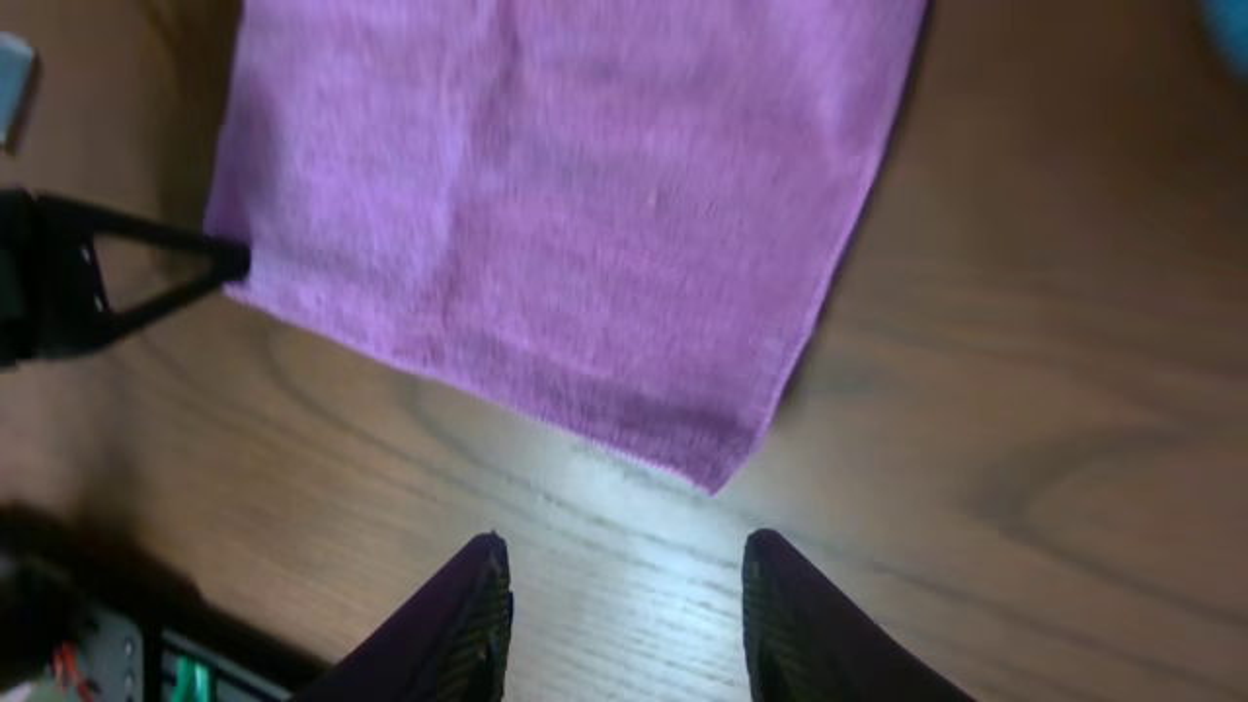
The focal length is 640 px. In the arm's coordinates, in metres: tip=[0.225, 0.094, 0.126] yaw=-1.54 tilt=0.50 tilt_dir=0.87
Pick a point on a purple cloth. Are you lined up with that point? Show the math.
Purple cloth: pixel (539, 192)
Where the gripper would land: (767, 415)
Offset right in the picture: about -0.089 m
Offset up in the picture: about 0.080 m
Picture right, in the arm's axes = (cos(yaw), sin(yaw)) = (cos(-1.54), sin(-1.54)) = (0.031, -1.000)
Picture up, in the arm's axes = (-sin(yaw), cos(yaw)) = (1.000, 0.031)
Move = offset right * picture right + offset up * picture up = -0.089 * (0.031, -1.000) + 0.080 * (1.000, 0.031) = (0.077, 0.091) m
Goal = tip + move = (0.225, 0.094) + (0.077, 0.091) = (0.302, 0.185) m
Length of the move = sqrt(0.077^2 + 0.091^2) = 0.119 m
Lined up (within 0.02 m)? 0.119 >= 0.02, so no
